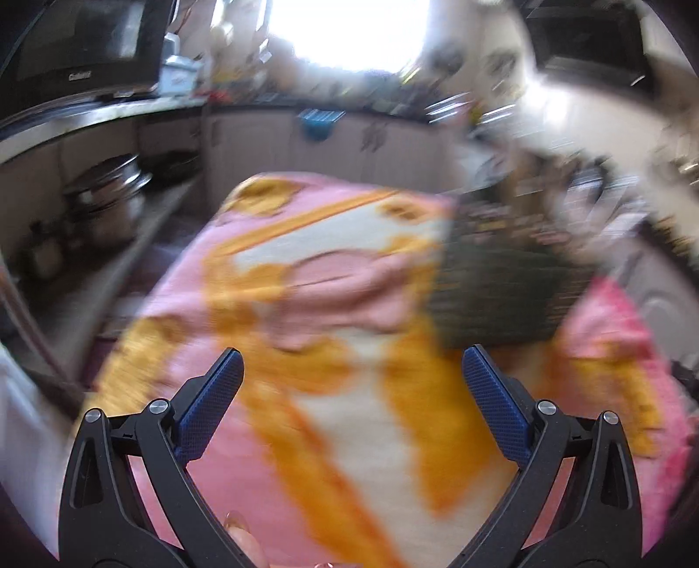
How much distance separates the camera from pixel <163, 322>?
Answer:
Somewhere near 0.200 meters.
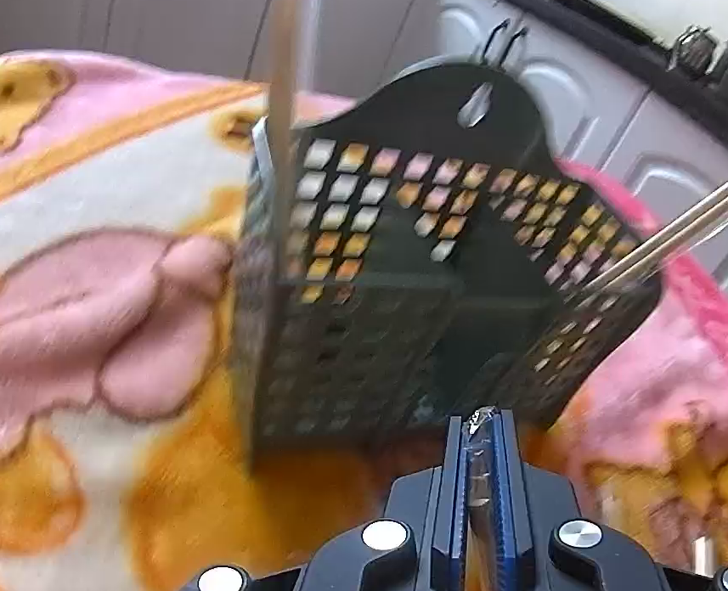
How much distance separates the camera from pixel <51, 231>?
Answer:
Somewhere near 0.279 meters.
